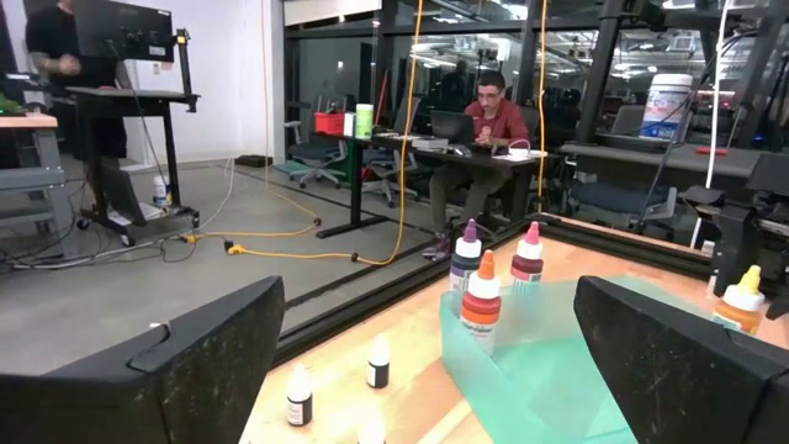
gripper lateral delta to the green tray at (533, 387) (cm): right by 11.0
gripper advance to level with the green tray (cm): 18.8
lateral move to align with the purple-capped bottle at (466, 257) (cm): right by 6.5
